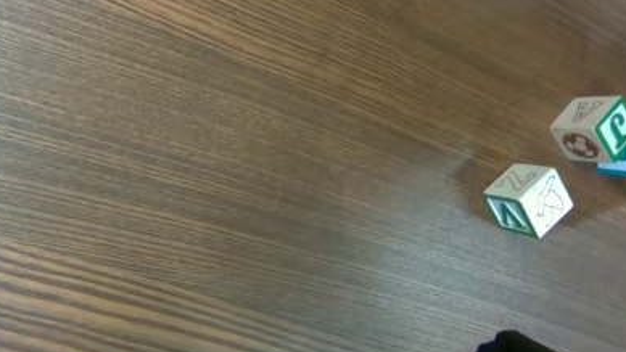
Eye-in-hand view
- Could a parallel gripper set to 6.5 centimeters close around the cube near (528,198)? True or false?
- True
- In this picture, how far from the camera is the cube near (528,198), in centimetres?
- 28.9 centimeters
